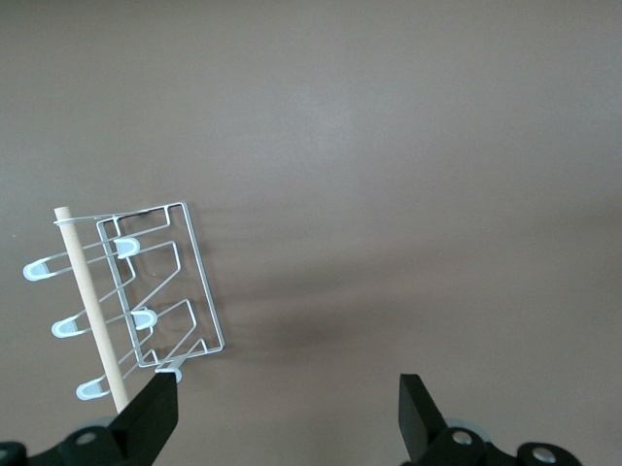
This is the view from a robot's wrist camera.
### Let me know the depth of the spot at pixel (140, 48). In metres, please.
Maybe 0.507 m.

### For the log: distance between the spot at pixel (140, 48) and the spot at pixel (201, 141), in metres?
That's roughly 0.148 m.

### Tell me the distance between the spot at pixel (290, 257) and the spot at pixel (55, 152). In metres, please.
Roughly 0.363 m in a straight line.

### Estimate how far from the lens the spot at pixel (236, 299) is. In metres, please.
The depth is 0.553 m.

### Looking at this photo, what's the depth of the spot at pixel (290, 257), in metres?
The spot at pixel (290, 257) sits about 0.543 m away.

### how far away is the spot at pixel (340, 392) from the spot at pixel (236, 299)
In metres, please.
approx 0.212 m

